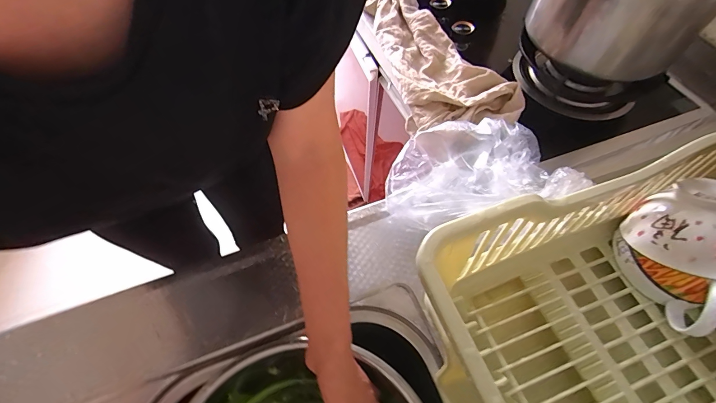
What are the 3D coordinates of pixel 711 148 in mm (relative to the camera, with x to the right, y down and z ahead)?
(367, -55, 361)

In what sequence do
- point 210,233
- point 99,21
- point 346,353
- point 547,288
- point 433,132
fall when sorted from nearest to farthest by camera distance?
point 99,21 < point 346,353 < point 547,288 < point 433,132 < point 210,233

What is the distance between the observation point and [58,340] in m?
0.42

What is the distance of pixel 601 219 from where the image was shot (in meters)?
0.44

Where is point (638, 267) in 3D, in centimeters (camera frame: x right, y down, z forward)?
(32.6, 7.7, 40.4)

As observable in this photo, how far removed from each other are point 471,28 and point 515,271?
1.586 ft

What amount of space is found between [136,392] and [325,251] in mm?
272

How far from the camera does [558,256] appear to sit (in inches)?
17.15

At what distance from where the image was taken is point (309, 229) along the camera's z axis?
0.37m

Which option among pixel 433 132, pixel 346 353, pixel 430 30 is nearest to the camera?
pixel 346 353

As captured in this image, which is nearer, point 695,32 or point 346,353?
point 346,353

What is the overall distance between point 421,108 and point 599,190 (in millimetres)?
304

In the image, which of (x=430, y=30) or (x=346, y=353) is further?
(x=430, y=30)

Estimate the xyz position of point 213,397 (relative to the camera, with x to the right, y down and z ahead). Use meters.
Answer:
(-0.172, 0.233, 0.412)

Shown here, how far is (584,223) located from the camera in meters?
0.44

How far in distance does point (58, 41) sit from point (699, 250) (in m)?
0.52

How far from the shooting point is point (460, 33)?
67.3 centimetres

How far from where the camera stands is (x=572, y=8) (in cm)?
53.4

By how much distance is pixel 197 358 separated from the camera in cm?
40.7

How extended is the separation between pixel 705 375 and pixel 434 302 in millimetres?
348

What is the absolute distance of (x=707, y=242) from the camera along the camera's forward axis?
13.57 inches

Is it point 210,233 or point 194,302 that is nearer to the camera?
point 194,302

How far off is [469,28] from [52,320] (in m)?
0.80
